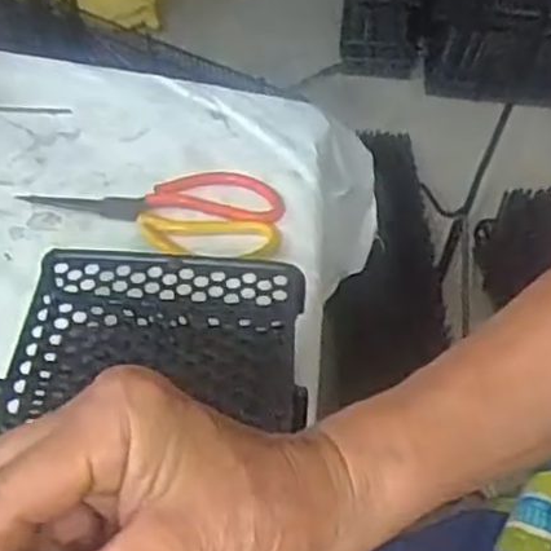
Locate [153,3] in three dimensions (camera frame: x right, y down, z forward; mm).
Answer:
(-294, -655, 2003)

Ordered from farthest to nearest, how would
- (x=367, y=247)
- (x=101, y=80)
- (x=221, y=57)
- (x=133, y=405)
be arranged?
(x=221, y=57) > (x=367, y=247) > (x=101, y=80) > (x=133, y=405)

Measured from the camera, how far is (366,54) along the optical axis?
181.9 cm

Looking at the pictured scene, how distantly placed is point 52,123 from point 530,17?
120.4cm

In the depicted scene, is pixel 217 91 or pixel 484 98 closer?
pixel 217 91

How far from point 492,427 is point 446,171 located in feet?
4.942

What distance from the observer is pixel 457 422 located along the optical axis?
0.272 metres

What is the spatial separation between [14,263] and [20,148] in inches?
5.28

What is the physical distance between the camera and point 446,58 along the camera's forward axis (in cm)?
168.3

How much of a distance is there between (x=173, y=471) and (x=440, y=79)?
1.608 metres

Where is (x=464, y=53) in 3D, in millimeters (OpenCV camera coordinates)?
(384, -449, 1676)

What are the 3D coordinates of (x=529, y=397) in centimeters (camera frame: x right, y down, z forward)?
(8.7, 4.2, 28.4)

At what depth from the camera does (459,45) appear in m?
1.668

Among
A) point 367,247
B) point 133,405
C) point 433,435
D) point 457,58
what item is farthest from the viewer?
point 457,58

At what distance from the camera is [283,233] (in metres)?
0.620

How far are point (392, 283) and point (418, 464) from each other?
919 mm

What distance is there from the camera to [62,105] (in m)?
0.735

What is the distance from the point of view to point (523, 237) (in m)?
1.336

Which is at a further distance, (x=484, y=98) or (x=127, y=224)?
(x=484, y=98)

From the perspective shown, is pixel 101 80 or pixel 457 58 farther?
pixel 457 58

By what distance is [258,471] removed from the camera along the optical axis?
244 millimetres

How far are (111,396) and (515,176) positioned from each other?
1714 millimetres

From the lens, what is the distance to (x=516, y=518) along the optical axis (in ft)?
1.345
